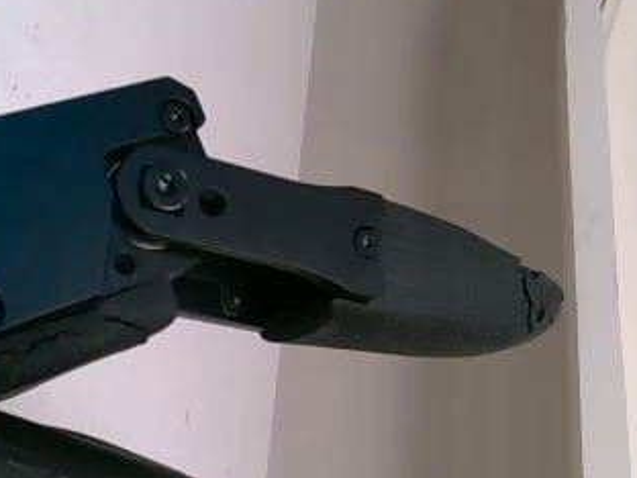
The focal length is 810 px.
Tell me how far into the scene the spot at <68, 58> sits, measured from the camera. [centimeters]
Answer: 38.2 cm
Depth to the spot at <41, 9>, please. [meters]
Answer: 0.360 m
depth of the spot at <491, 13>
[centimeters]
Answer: 84.1 cm
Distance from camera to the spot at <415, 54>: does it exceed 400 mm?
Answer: yep
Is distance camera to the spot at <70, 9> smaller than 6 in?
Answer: nope
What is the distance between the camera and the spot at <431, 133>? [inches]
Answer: 32.2 in
